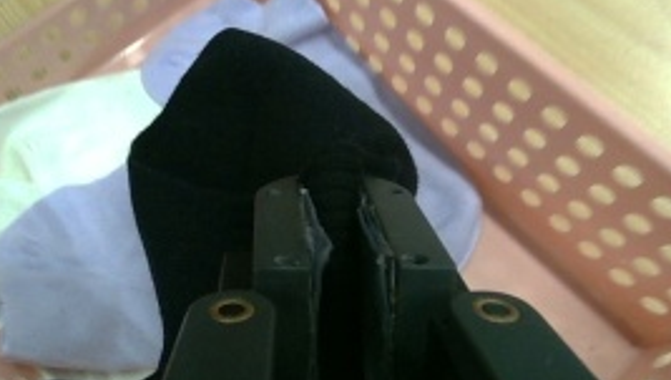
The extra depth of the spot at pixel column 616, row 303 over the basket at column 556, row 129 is 3cm.
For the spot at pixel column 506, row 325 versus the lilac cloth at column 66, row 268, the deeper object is the lilac cloth at column 66, row 268.
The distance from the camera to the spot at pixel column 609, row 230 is 21cm.
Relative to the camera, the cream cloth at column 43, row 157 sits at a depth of 24cm.
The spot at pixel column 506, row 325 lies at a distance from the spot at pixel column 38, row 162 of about 24cm.
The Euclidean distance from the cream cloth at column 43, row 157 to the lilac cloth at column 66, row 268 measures 6cm.
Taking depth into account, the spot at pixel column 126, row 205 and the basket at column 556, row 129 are 17cm apart.
